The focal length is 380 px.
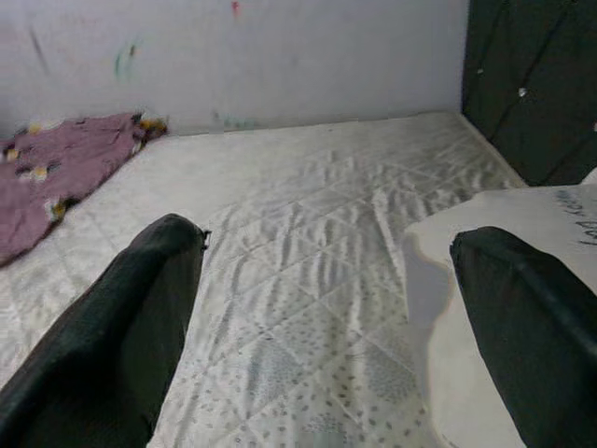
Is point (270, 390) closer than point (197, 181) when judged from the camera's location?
Yes

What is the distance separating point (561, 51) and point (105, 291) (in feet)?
2.74

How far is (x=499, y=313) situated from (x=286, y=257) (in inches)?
25.03

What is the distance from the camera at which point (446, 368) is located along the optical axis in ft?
1.16

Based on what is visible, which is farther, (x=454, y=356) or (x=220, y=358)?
(x=220, y=358)

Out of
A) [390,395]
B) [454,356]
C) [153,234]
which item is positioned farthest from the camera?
[390,395]

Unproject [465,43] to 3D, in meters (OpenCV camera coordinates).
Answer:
(0.504, -0.541, 1.160)

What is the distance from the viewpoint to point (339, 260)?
68.5 cm

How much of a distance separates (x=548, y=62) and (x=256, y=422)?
0.78 m

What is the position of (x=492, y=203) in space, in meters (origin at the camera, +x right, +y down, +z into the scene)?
(0.270, -0.025, 0.531)

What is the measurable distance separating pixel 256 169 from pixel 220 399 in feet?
2.29

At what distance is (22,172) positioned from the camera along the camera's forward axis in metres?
1.23

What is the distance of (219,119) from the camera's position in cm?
140.0

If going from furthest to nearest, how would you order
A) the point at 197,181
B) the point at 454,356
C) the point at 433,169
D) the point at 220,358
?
the point at 197,181 > the point at 433,169 > the point at 220,358 > the point at 454,356

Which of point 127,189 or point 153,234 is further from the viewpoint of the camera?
point 127,189

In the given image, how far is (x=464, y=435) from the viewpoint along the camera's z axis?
0.30 m

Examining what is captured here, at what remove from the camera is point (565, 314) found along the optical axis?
0.06 meters

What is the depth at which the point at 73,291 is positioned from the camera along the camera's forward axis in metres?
0.70

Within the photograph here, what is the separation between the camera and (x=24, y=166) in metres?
1.26

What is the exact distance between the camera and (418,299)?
472mm

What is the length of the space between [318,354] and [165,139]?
114.2 cm

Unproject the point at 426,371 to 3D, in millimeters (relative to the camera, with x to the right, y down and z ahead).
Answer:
(129, 153, 388)

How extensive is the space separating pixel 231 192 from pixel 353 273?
0.44 meters
